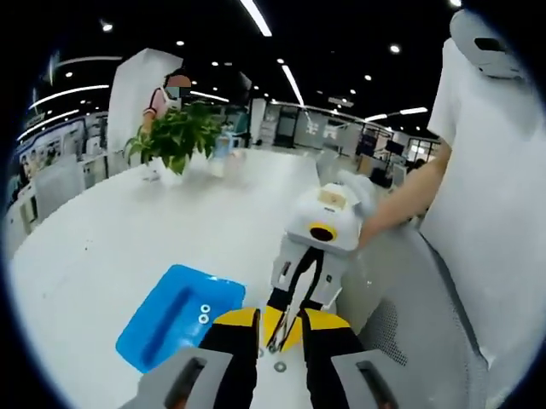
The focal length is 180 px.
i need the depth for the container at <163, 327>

roughly 7.1in

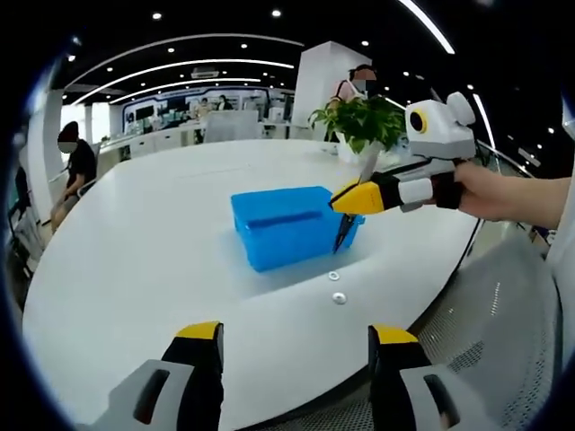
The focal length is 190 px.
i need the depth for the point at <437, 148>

roughly 5.5in

